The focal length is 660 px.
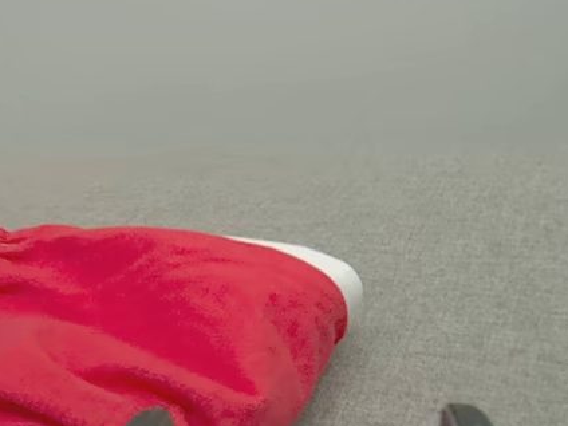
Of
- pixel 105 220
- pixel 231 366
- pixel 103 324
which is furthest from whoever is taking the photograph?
pixel 105 220

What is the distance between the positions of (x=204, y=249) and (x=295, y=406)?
0.053m

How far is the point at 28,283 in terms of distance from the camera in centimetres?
19.6

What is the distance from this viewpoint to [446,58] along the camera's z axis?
24.22 inches

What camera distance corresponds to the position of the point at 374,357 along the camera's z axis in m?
0.197

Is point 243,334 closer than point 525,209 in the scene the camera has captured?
Yes

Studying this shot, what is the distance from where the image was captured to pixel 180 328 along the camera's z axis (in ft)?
0.543

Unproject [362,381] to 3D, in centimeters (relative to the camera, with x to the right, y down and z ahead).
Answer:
(2.3, 4.9, 18.9)

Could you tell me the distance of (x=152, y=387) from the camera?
14.7 centimetres

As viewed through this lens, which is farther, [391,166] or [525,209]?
[391,166]

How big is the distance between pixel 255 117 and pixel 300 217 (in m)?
0.430

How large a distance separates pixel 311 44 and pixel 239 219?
0.387 metres

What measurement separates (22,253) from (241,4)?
0.496 meters

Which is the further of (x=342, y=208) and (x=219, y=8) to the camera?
(x=219, y=8)

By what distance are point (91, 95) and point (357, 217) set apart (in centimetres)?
55.9

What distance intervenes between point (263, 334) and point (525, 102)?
1.677ft

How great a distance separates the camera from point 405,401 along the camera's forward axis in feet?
0.583

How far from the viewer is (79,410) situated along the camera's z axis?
0.134 meters

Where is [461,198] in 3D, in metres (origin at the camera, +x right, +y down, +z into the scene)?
(0.075, -0.005, 0.288)

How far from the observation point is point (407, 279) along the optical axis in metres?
0.233

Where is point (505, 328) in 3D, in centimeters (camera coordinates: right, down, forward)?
(6.7, 3.5, 19.8)

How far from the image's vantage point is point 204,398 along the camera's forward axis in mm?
145

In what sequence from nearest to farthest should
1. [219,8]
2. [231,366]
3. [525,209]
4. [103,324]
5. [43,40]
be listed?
1. [231,366]
2. [103,324]
3. [525,209]
4. [219,8]
5. [43,40]
